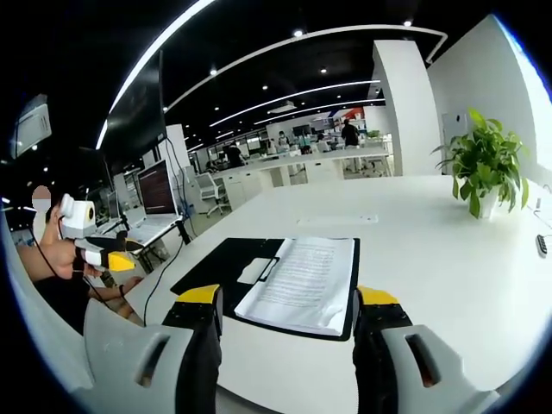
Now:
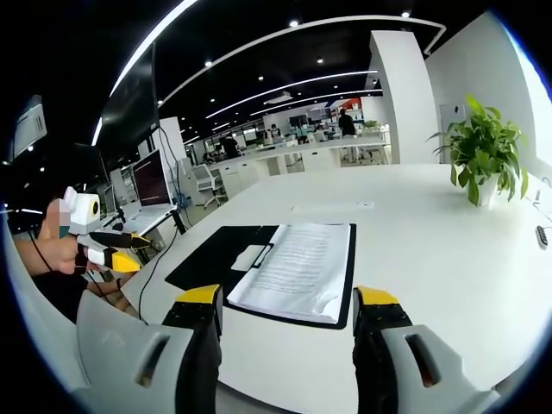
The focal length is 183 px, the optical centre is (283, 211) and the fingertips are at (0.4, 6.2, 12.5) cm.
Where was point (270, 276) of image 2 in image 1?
[276, 290]
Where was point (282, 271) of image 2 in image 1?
[288, 285]
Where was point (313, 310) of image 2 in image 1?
[319, 323]
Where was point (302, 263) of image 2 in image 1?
[308, 277]
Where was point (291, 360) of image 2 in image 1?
[296, 370]
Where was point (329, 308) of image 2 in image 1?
[334, 321]
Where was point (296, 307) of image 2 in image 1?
[302, 320]
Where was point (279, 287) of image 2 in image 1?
[286, 301]
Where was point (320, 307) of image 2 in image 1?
[325, 320]
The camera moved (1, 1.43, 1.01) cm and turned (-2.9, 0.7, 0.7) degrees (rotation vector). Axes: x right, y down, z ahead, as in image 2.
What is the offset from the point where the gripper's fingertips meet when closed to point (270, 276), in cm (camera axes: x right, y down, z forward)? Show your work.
In image 1: (276, 290)
Lens distortion: small
Corrected for the turn = (276, 290) rotated by (2.9, -0.7, -0.7) degrees = (275, 279)
Parallax in x = 275 - 270 = 5 px, too small to triangulate
Estimated depth ≈ 36.0 cm
Right of the camera ≈ -2.7 cm
Down from the camera ≈ 13.5 cm
From the fingertips = (right, down, depth) - fingertips = (-2.7, 13.5, 36.0) - (0.4, 6.2, 12.5) = (-3.1, 7.3, 23.5) cm
Between the fingers? no
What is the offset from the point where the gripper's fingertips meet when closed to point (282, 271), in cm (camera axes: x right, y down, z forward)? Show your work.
In image 1: (288, 285)
Lens distortion: small
Corrected for the turn = (288, 285) rotated by (2.9, -0.7, -0.7) degrees = (287, 274)
Parallax in x = 287 - 282 = 5 px, too small to triangulate
Estimated depth ≈ 37.0 cm
Right of the camera ≈ -0.2 cm
Down from the camera ≈ 12.7 cm
From the fingertips = (right, down, depth) - fingertips = (-0.2, 12.7, 37.0) - (0.4, 6.2, 12.5) = (-0.6, 6.5, 24.5) cm
Between the fingers? no
